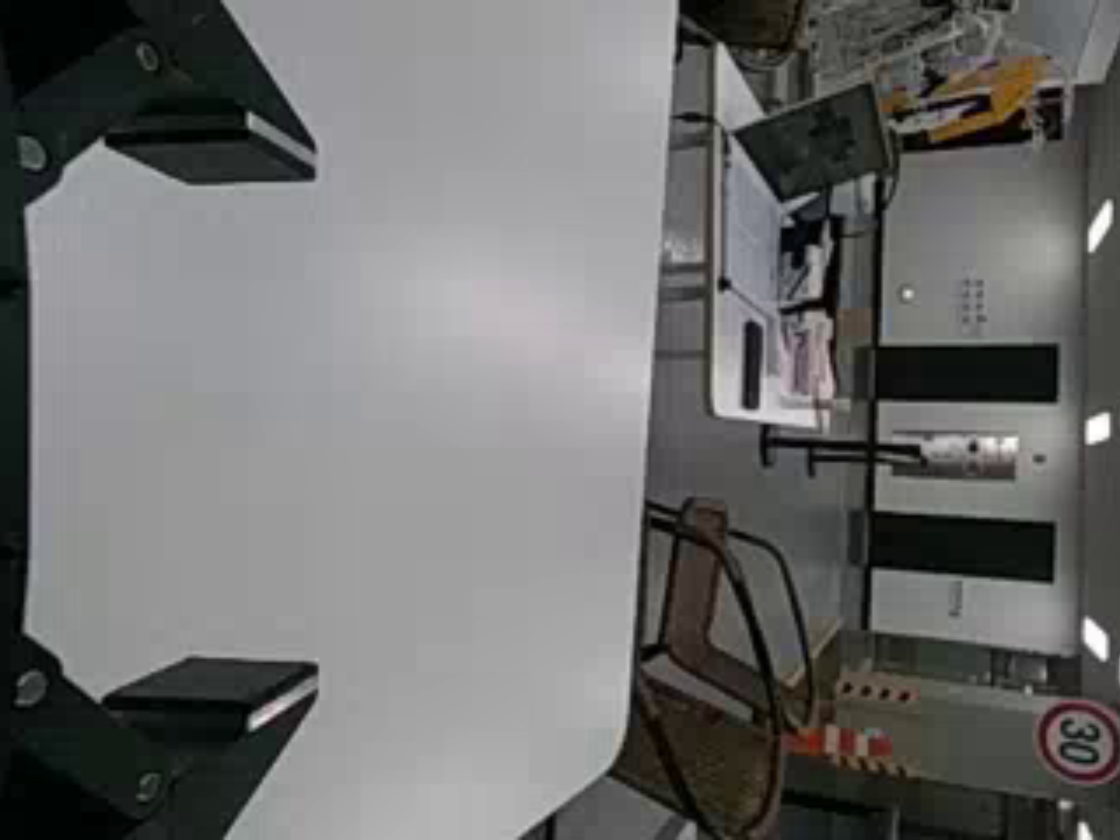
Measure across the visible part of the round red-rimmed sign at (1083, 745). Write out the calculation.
True size ≈ 45.4 cm
Endpoints: (1083, 701), (1083, 785)
Apparent size = 785 - 701 = 84 px
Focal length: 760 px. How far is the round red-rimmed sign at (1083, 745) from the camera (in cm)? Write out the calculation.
Depth = focal length * true size / apparent size = 760 * 45.4 / 84 = 410.8 cm
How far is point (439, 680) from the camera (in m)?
0.385
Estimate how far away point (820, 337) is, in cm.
172.7
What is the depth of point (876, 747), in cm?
453.7
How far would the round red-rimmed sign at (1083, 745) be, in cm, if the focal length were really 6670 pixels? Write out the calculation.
Depth = focal length * true size / apparent size = 6670 * 45.4 / 84 = 3605.0 cm
